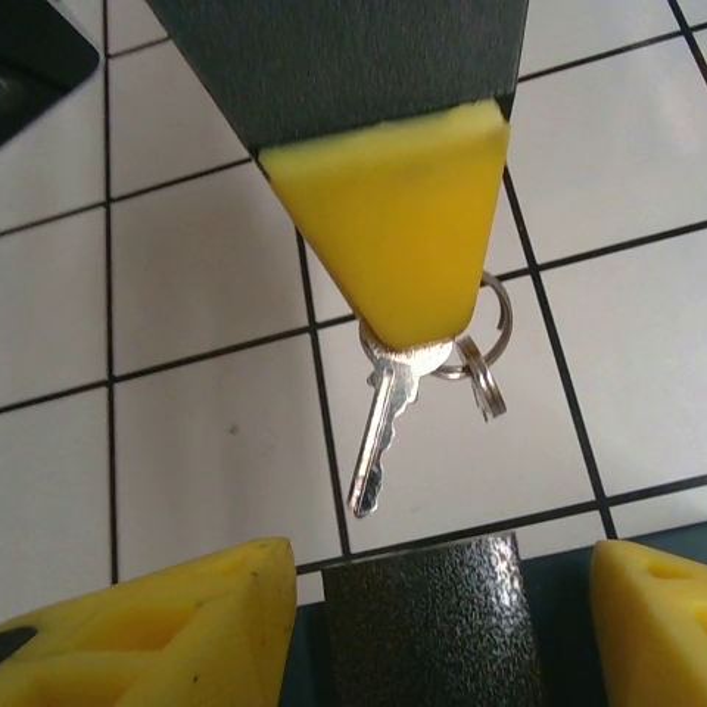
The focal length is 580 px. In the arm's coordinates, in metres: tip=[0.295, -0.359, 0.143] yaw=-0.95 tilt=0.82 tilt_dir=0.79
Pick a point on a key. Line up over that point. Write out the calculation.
Key: at (374, 442)
Going straight down, the gripper lands at: (441, 569)
Error right in the image ≈ -0.011 m
Error up in the image ≈ 0.020 m
Image right, in the arm's axes = (cos(yaw), sin(yaw)) = (cos(-0.95), sin(-0.95)) = (0.582, -0.813)
Image up, in the arm's axes = (-sin(yaw), cos(yaw)) = (0.813, 0.582)
Move = error right × image right + error up × image up = -0.011 × (0.582, -0.813) + 0.020 × (0.813, 0.582) = (0.010, 0.021) m
Target = tip + move = (0.295, -0.359) + (0.010, 0.021) = (0.305, -0.338) m
Distance to move = √(0.010² + 0.021²) = 0.023 m
Lined up to begin with (within 0.02 m)? 0.023 ≥ 0.02, so no
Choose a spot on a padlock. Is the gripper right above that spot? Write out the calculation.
Padlock: at (426, 626)
Going straight down, the gripper lands at: (441, 569)
Error right in the image ≈ -0.002 m
Error up in the image ≈ -0.008 m
Image right, in the arm's axes = (cos(yaw), sin(yaw)) = (cos(-0.95), sin(-0.95)) = (0.582, -0.813)
Image up, in the arm's axes = (-sin(yaw), cos(yaw)) = (0.813, 0.582)
Move = error right × image right + error up × image up = -0.002 × (0.582, -0.813) + (-0.008) × (0.813, 0.582) = (-0.008, -0.003) m
Target = tip + move = (0.295, -0.359) + (-0.008, -0.003) = (0.287, -0.362) m
Distance to move = √((-0.008)² + (-0.003)²) = 0.009 m
Lined up (within 0.02 m)? 0.009 < 0.02, so yes
